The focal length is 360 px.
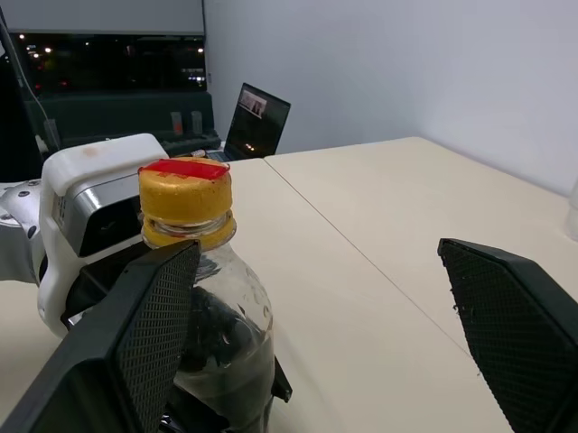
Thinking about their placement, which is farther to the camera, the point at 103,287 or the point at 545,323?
the point at 103,287

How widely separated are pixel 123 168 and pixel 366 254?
1.190ft

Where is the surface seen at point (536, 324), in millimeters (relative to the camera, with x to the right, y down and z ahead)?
(46, 20, 64)

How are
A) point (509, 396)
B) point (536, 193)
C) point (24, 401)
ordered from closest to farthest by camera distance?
point (24, 401) < point (509, 396) < point (536, 193)

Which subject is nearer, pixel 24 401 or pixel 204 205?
pixel 24 401

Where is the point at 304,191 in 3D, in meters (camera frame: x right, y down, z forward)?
(0.035, -0.038, 0.614)

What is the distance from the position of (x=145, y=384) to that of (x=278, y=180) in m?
0.59

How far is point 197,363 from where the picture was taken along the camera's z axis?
124 mm

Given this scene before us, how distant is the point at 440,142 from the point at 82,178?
2.812 ft

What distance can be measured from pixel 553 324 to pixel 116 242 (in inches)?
5.91

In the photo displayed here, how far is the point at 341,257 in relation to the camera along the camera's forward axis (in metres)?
0.45

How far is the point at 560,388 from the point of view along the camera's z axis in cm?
6.0

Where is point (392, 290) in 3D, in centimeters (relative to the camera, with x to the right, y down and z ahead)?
(11.9, 8.6, 39.2)

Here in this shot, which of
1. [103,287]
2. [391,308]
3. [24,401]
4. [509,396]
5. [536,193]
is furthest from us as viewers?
[536,193]

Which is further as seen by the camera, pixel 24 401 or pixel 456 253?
pixel 456 253

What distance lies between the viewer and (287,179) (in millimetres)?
662

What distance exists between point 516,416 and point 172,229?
0.310ft

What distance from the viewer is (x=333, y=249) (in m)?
0.46

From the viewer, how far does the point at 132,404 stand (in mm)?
61

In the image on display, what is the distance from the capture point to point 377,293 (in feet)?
1.28

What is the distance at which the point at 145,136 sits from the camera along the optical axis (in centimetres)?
15.1

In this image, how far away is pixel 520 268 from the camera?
0.238 feet
